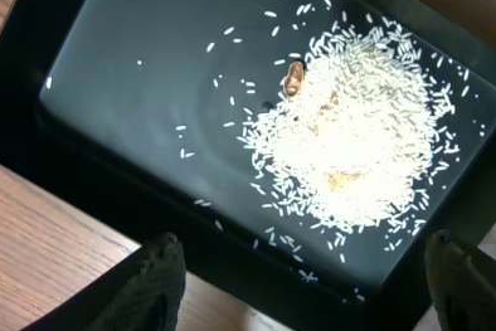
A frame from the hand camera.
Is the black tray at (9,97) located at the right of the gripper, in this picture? No
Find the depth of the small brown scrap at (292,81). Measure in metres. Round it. About 0.24 m from the camera.
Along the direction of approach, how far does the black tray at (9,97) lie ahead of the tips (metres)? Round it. 0.14 m in the pointing direction.
